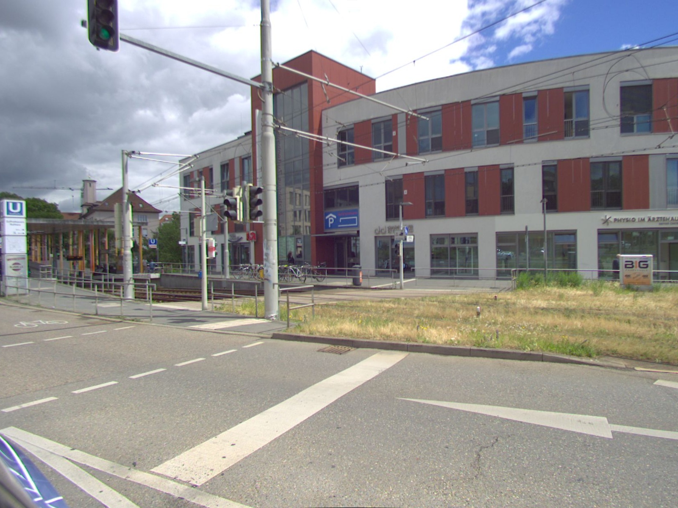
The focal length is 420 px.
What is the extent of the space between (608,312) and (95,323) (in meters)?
13.4

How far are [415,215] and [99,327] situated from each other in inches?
799

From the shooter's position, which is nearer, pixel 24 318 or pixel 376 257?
pixel 24 318

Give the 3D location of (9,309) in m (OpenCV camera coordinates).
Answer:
(-11.39, 1.86, 15.12)

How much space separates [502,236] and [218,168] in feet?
95.0

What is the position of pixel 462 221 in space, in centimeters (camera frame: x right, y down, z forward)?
(760, -193, 2553)

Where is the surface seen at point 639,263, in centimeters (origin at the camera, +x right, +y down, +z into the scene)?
(1204, 36, 1649)

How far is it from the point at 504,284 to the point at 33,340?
2061cm

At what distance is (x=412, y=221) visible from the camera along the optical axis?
2718 centimetres

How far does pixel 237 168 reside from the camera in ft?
131

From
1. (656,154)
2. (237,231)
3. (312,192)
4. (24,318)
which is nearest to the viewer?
(24,318)

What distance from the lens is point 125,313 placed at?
1307 centimetres

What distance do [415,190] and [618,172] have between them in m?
11.3

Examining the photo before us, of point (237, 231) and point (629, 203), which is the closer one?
point (629, 203)

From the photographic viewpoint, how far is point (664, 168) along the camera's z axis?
72.4 feet

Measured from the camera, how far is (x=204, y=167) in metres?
44.6

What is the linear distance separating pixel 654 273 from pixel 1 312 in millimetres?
23471

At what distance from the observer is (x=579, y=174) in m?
23.1

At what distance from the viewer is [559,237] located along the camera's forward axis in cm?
2379

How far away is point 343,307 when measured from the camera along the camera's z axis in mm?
13679

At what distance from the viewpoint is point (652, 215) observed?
72.9ft

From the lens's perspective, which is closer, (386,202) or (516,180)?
(516,180)

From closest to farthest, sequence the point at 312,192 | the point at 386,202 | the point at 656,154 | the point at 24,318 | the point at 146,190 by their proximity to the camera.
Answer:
the point at 24,318, the point at 146,190, the point at 656,154, the point at 386,202, the point at 312,192
